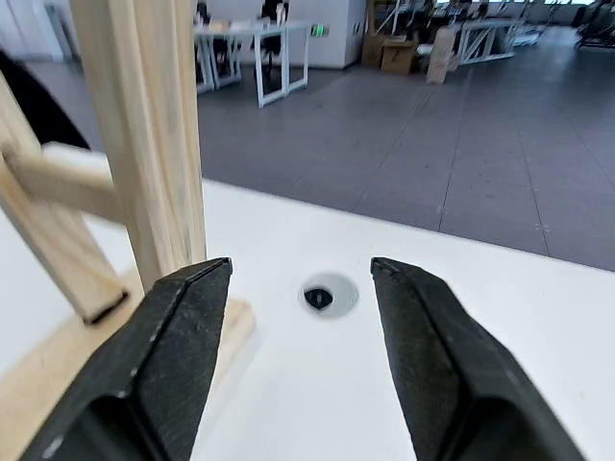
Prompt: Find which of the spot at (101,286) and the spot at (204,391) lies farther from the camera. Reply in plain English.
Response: The spot at (101,286) is the farther one.

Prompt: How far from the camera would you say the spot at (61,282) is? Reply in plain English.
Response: Looks like 19.9 cm.

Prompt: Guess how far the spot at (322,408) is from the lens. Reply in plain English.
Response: 20.5 cm or so.

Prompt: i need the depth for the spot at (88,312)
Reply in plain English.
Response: 21.9 cm from the camera.

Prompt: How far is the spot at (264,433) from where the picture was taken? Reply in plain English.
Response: Approximately 19.5 cm.

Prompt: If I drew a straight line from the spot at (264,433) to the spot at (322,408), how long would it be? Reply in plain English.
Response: Close to 4.2 cm.

